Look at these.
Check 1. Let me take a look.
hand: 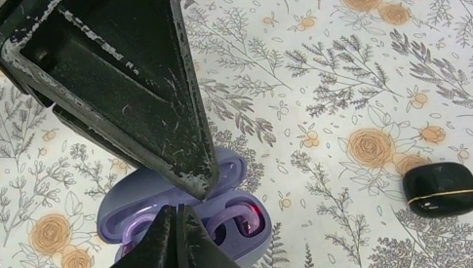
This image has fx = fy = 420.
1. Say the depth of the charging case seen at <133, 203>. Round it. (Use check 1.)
About 15 cm.
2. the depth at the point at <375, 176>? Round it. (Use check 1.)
About 38 cm.
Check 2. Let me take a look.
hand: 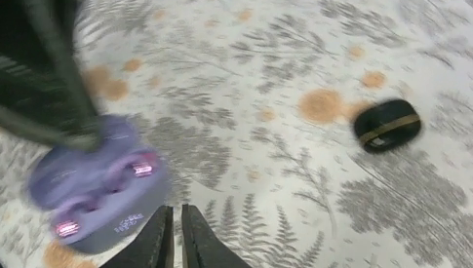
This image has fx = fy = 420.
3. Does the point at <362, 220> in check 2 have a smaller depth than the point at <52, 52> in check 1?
No.
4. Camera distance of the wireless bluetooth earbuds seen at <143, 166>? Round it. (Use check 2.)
About 20 cm.
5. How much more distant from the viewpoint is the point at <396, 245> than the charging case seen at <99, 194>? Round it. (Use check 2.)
About 16 cm.
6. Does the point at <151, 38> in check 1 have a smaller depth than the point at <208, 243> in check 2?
No.
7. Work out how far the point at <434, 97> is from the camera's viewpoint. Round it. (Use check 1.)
About 42 cm.
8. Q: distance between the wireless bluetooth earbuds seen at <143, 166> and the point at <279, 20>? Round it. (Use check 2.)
About 34 cm.
